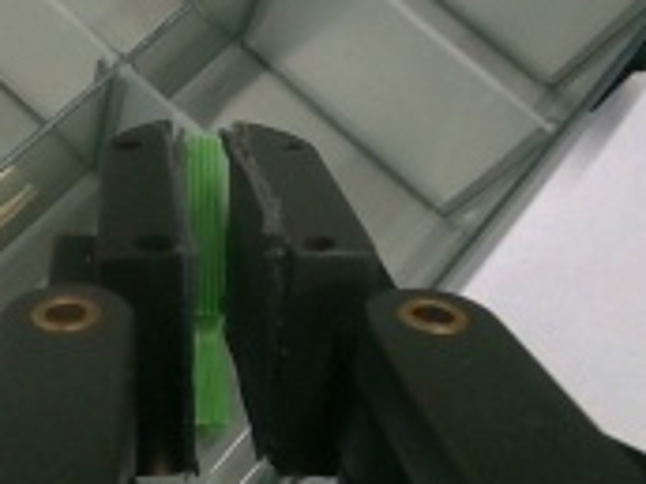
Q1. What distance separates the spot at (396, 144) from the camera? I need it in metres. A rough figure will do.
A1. 0.19 m

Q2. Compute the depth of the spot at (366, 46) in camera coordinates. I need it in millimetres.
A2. 169 mm

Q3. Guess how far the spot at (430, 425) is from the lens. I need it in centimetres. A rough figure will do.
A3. 7 cm

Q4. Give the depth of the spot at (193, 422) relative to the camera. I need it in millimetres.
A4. 88 mm

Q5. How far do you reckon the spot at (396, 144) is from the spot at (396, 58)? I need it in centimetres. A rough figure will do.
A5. 2 cm

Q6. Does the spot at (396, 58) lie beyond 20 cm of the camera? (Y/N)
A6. N

